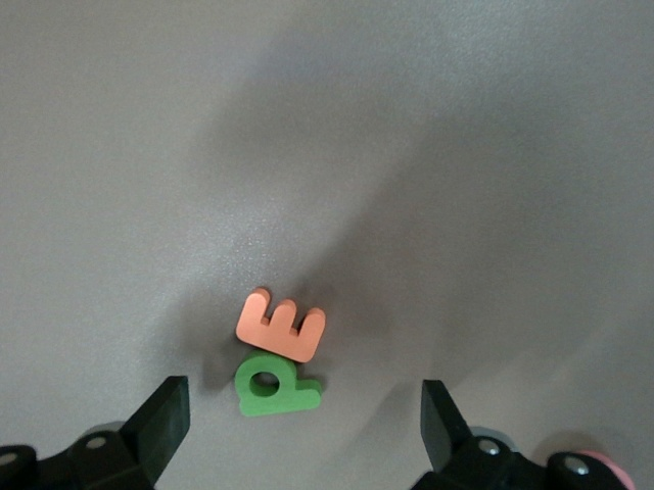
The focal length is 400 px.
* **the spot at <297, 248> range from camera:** 0.156 m.
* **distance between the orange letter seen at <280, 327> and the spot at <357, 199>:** 0.057 m.
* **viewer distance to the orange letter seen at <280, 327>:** 0.153 m.
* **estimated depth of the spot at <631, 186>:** 0.151 m.
